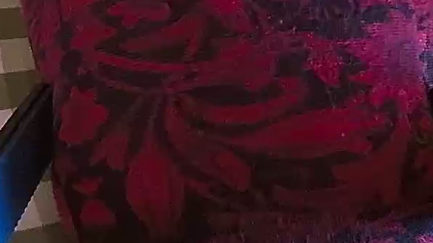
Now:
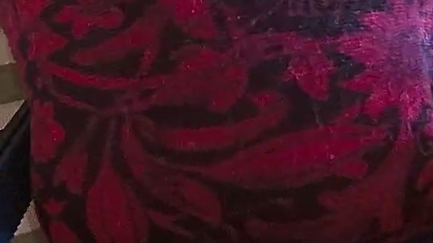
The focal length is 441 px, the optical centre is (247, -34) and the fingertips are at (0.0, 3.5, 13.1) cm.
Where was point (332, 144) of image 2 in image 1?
[343, 124]
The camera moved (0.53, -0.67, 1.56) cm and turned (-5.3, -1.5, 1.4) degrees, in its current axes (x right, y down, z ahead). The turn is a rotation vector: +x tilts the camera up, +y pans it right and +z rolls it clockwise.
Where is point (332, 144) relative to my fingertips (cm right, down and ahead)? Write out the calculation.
Match in image 1: (343, 124)
Lens distortion: large, but it mostly cancels out here
Corrected for the turn = (343, 124) rotated by (5.3, 1.5, -1.4) degrees = (356, 78)
Shift in y = 78 - 144 = -66 px
Pixels from centre = 78 - (-34) = 112 px
Depth = (focal length * move down - pixels from centre * move ahead) / shift = (441 * (-0.67) - 112 * 1.56) / (-66) = (-295.47 - 174.72) / (-66) = -470.19 / (-66) = 7.1 cm
Right of the camera: about 1.5 cm
Down from the camera: about 3.1 cm
From the fingertips = (right, down, depth) - fingertips = (1.5, 3.1, 7.1) - (0.0, 3.5, 13.1) = (1.5, -0.4, -6.0) cm
Between the fingers? no
